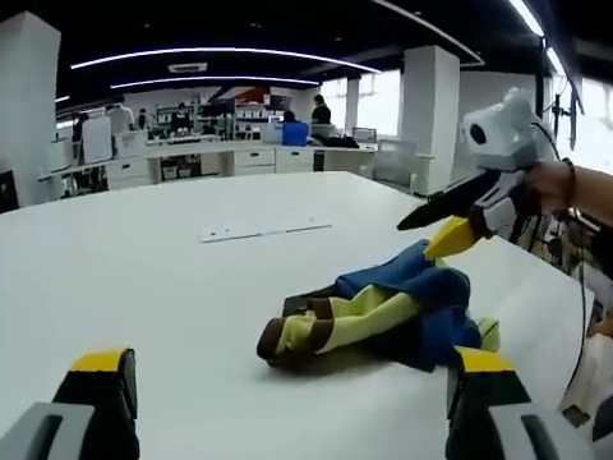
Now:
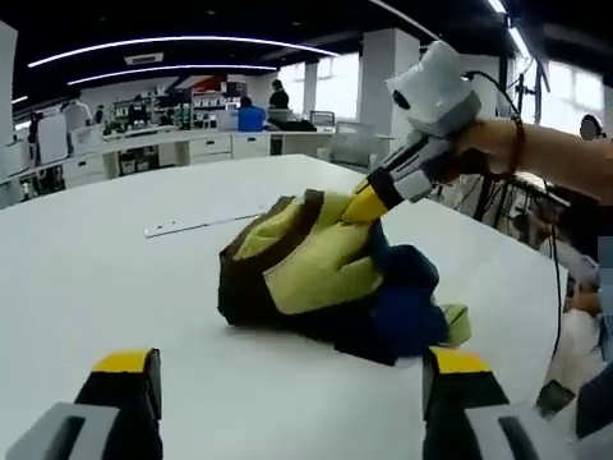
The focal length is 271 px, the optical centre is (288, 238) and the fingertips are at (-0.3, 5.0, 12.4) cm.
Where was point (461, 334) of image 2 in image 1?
[492, 346]
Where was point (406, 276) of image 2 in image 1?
[444, 291]
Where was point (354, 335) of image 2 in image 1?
[394, 345]
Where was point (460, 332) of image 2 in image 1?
[491, 345]
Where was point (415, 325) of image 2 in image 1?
[451, 337]
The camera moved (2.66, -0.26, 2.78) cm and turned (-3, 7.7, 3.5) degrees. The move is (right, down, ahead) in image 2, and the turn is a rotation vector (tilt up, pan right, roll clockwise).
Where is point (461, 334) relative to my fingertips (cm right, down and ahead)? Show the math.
In image 1: (492, 346)
Lens distortion: too large to triangulate
Depth by eye ≈ 25.1 cm
Right of the camera ≈ 20.1 cm
Down from the camera ≈ 11.1 cm
From the fingertips = (right, down, depth) - fingertips = (20.1, 11.1, 25.1) - (-0.3, 5.0, 12.4) = (20.4, 6.1, 12.7) cm
Between the fingers? no
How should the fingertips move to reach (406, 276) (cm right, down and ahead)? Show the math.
In image 1: (444, 291)
Lens distortion: too large to triangulate
Depth by eye ≈ 25.9 cm
Right of the camera ≈ 12.3 cm
Down from the camera ≈ 4.0 cm
From the fingertips = (right, down, depth) - fingertips = (12.3, 4.0, 25.9) - (-0.3, 5.0, 12.4) = (12.6, -1.0, 13.5) cm
Between the fingers? no
